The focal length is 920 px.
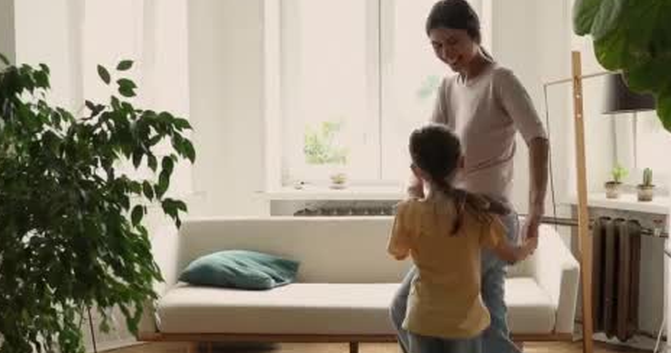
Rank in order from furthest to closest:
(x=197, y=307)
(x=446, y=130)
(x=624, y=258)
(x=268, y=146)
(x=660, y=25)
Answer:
(x=268, y=146), (x=624, y=258), (x=197, y=307), (x=446, y=130), (x=660, y=25)

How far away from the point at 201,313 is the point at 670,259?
198 centimetres

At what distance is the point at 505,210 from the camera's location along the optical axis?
8.65ft

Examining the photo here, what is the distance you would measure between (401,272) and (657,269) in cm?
131

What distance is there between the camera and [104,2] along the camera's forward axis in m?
4.73

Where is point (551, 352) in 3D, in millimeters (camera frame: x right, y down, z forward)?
(1052, 855, 4446)

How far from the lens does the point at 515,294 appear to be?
3834mm

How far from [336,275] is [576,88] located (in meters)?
1.42

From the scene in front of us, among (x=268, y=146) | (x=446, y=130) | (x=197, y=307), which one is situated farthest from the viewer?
(x=268, y=146)

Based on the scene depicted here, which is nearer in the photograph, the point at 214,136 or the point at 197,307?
the point at 197,307

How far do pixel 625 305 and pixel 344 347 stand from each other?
139 centimetres

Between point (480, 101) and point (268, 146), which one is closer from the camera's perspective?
point (480, 101)

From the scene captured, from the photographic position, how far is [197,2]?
5096 millimetres

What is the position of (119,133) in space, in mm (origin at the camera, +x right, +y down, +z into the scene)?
(-495, -98, 2118)

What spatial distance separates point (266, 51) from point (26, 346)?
10.8 feet

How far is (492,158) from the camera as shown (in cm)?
268

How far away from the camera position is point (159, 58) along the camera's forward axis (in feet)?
16.5

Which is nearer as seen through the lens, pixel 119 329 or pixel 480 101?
pixel 480 101

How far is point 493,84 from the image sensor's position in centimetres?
265

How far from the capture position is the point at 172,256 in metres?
4.30

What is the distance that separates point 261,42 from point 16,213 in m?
3.29

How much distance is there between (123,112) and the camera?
2.14 m

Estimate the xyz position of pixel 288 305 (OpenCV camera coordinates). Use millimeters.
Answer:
(-192, 530, 3762)
